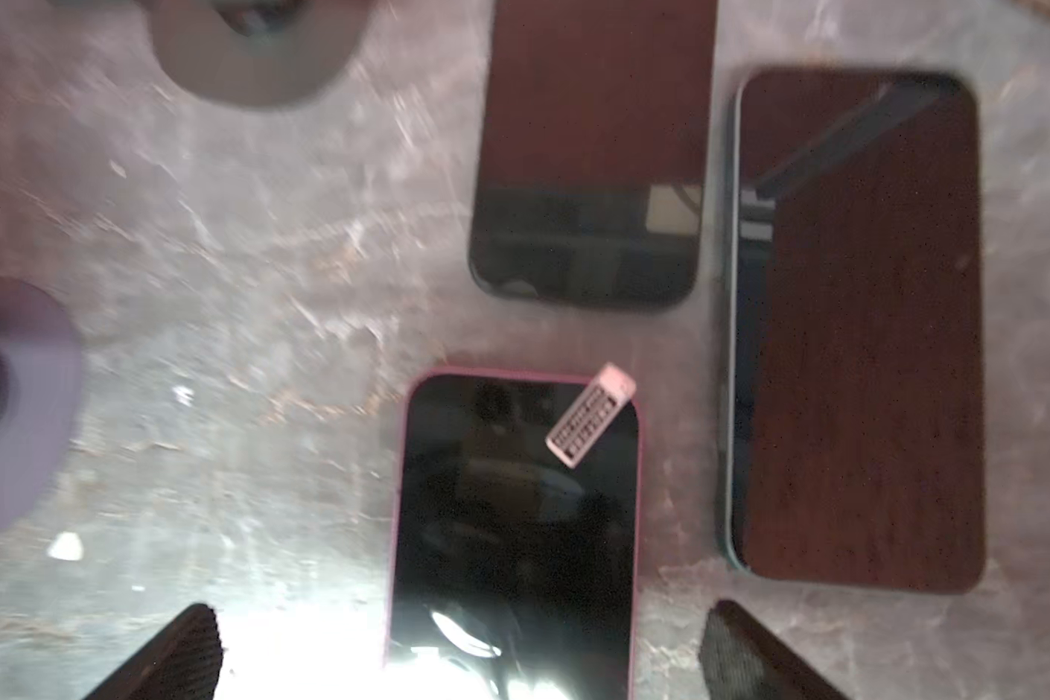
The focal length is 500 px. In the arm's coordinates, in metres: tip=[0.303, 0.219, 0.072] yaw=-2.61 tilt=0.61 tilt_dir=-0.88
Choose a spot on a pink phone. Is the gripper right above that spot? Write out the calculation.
Pink phone: at (512, 586)
Going straight down, the gripper lands at: (468, 559)
Offset right in the picture: about 0.013 m
Offset up in the picture: about -0.008 m
Picture right, in the arm's axes = (cos(yaw), sin(yaw)) = (cos(-2.61), sin(-2.61)) = (-0.862, -0.507)
Picture up, in the arm's axes = (-sin(yaw), cos(yaw)) = (0.507, -0.862)
Move = offset right * picture right + offset up * picture up = 0.013 * (-0.862, -0.507) + (-0.008) * (0.507, -0.862) = (-0.015, 0.000) m
Goal = tip + move = (0.303, 0.219) + (-0.015, 0.000) = (0.288, 0.219) m
Length of the move = sqrt((-0.015)^2 + 0.000^2) = 0.015 m
Lined up (within 0.02 m)? 0.015 < 0.02, so yes
